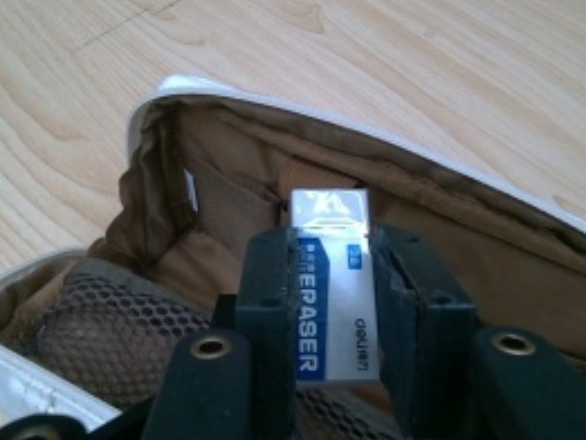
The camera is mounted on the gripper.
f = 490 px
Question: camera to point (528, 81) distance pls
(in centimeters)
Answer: Around 29.0 cm.

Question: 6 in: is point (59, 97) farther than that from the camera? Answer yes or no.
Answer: Yes.

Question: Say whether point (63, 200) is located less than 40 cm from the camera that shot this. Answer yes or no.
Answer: Yes.

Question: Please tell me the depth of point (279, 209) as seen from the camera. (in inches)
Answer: Around 7.0 in.

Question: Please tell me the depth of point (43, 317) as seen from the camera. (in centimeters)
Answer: Around 15.9 cm.

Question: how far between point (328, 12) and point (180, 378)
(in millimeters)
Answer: Around 310 mm.

